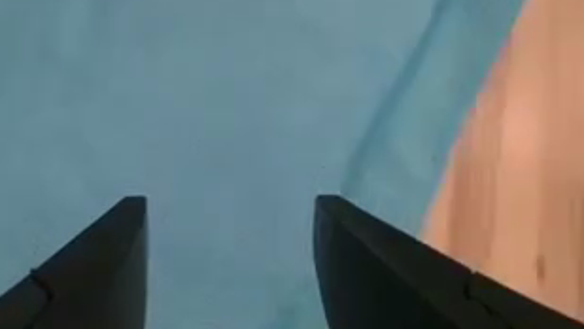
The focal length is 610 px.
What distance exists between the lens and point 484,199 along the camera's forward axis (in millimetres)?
239

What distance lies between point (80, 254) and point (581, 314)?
0.231 meters

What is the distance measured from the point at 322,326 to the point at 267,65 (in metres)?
0.080

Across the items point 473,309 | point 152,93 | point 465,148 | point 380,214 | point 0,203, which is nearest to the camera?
point 473,309

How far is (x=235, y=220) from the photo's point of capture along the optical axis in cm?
17.7

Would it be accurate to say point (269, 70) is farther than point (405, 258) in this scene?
Yes

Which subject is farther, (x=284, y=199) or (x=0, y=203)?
(x=284, y=199)

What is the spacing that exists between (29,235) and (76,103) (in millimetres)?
36

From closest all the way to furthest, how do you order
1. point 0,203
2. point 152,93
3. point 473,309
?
point 473,309 → point 0,203 → point 152,93

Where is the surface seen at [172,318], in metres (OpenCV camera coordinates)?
(-0.032, 0.041, 0.162)

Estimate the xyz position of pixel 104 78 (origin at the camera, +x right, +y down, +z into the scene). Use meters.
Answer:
(-0.051, -0.023, 0.159)

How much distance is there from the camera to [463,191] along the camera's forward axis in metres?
0.234

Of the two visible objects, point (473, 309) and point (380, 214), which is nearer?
point (473, 309)

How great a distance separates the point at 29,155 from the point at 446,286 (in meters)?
0.108

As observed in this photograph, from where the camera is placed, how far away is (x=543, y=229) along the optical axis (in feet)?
0.837

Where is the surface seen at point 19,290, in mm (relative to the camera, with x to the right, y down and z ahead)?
(-31, 15, 67)

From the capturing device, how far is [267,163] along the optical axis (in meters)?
0.186

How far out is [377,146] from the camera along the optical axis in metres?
0.212

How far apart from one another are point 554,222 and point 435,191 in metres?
0.063

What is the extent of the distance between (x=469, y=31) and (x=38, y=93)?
16.9cm

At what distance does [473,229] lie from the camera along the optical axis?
0.764ft

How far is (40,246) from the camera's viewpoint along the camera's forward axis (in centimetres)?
14.4

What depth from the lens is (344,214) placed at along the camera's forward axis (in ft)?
0.332
